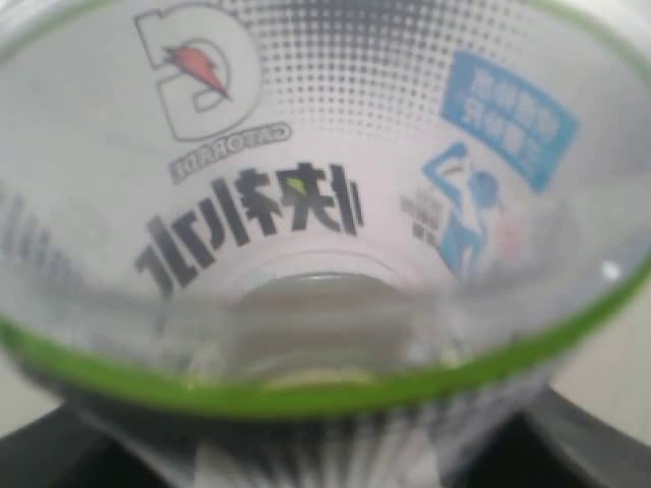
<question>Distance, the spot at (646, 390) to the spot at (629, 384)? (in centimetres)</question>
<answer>0.6</answer>
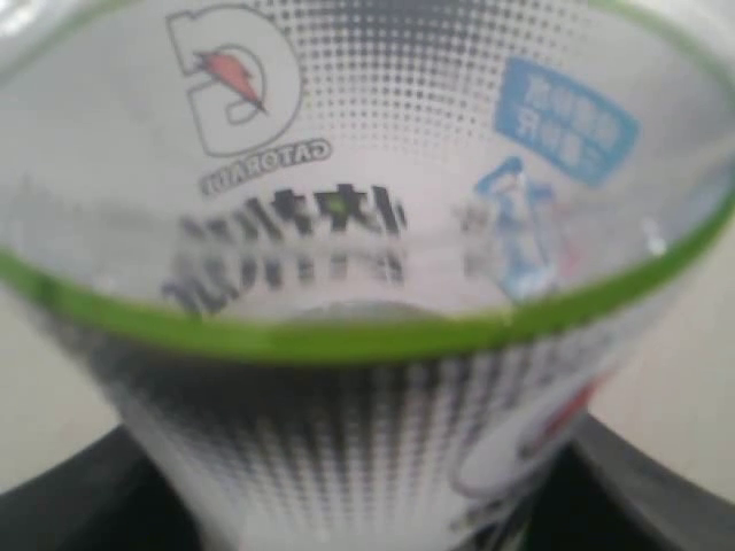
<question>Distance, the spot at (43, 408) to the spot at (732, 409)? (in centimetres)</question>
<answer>22.8</answer>
